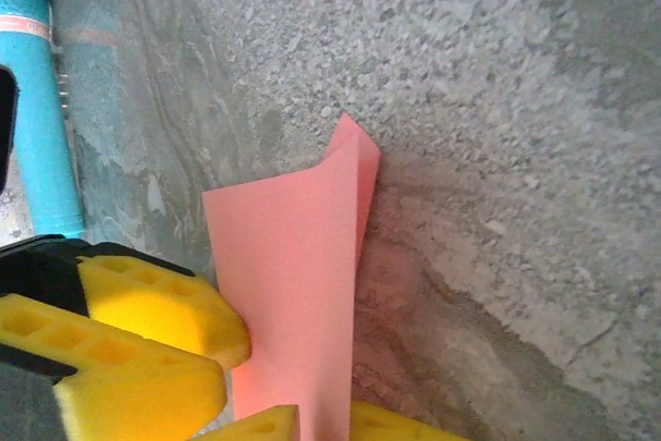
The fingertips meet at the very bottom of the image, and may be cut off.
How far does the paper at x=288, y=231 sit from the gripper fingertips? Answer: about 48 millimetres
